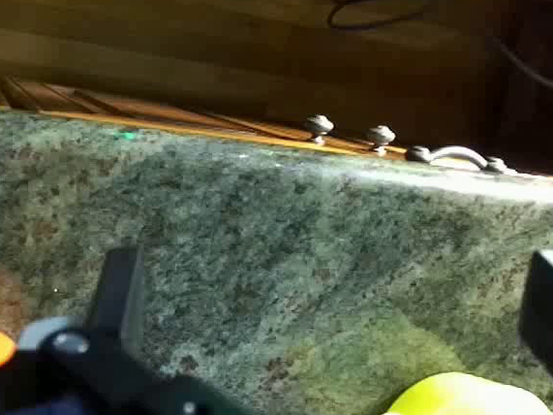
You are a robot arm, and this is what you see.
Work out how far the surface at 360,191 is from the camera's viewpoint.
Maybe 0.429 meters.
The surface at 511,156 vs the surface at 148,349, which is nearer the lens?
The surface at 148,349 is nearer the lens.
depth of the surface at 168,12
1.227 meters from the camera.
